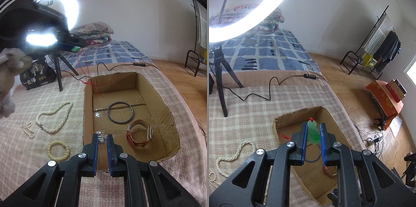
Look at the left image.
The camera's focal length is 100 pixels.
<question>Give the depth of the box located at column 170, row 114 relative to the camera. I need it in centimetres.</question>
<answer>17.0</answer>
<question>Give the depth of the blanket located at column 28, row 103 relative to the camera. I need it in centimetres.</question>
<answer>37.1</answer>
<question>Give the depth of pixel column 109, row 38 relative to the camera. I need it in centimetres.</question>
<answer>92.2</answer>
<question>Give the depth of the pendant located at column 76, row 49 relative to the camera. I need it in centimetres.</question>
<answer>15.3</answer>
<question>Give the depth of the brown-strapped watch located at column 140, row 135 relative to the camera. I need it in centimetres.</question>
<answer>20.3</answer>
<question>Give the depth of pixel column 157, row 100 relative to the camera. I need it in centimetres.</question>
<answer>21.2</answer>
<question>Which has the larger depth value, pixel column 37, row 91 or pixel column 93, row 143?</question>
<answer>pixel column 37, row 91</answer>
